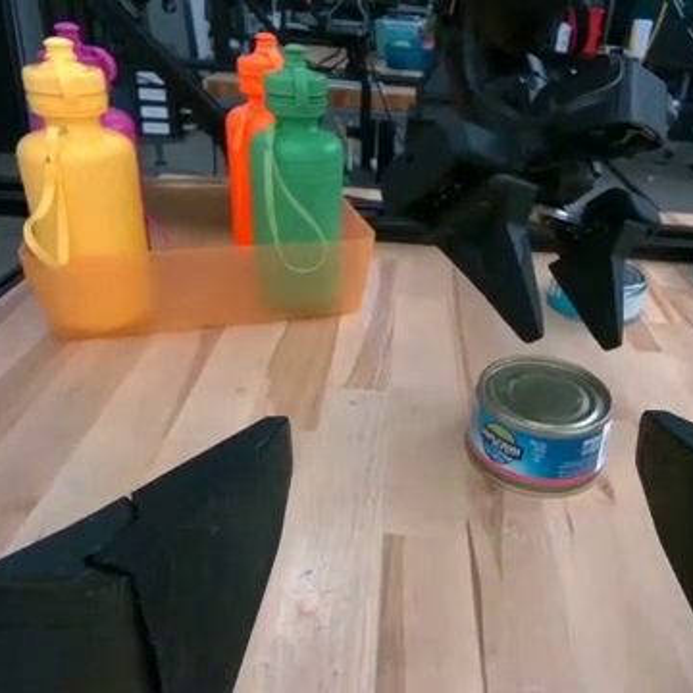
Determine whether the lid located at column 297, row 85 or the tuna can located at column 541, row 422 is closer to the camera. The tuna can.
